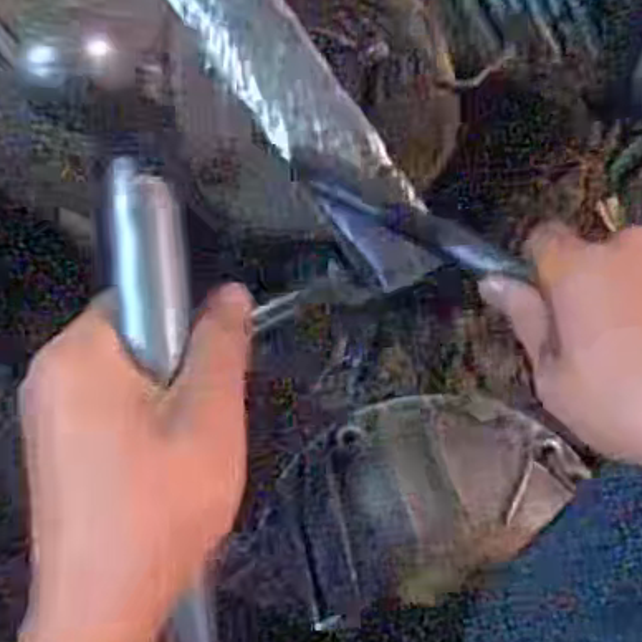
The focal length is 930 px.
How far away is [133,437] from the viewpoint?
31.3 centimetres

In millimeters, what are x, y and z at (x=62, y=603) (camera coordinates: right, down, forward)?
(-80, 88, 299)

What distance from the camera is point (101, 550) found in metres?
0.306

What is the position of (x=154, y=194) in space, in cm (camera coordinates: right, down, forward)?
(-5.7, -4.4, 32.6)

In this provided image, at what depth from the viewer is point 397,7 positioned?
30.42 inches

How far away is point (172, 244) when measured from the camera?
0.331 meters

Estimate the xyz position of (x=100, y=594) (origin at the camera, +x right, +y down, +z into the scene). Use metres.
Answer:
(-0.069, 0.086, 0.302)

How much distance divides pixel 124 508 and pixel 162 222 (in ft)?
0.320

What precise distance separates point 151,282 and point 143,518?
0.264 ft

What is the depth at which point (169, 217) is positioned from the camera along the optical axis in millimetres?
329

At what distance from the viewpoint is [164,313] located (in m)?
0.332

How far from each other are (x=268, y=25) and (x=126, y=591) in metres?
0.269

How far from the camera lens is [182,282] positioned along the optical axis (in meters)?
0.334

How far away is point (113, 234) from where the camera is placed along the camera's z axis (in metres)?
0.324

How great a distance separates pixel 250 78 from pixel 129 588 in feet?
0.809

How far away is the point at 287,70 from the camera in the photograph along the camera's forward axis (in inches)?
17.50

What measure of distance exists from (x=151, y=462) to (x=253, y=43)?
223 millimetres
